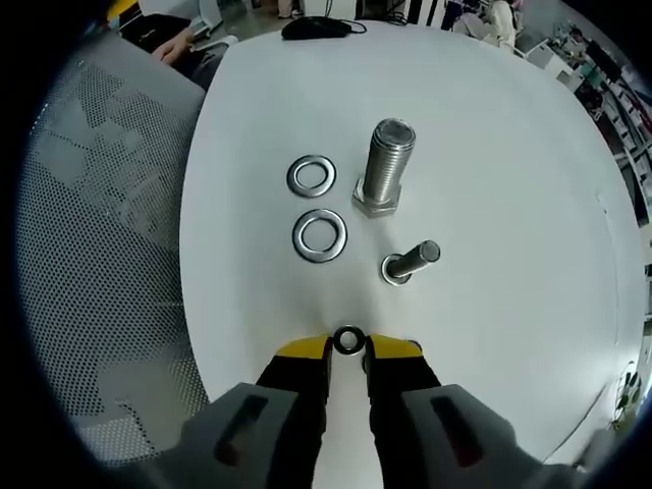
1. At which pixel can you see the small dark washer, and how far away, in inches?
[347, 338], 4.9 in
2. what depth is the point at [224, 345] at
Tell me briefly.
4.8 in, roughly.
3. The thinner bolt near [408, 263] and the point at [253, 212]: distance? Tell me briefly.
Around 4.4 in, point to point.
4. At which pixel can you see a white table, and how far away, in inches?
[490, 153], 6.3 in
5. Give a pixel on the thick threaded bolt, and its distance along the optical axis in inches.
[389, 163], 3.6 in
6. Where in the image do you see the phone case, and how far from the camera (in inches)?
I don't see the phone case anywhere in the frame.
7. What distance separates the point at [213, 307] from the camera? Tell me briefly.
5.1 in.
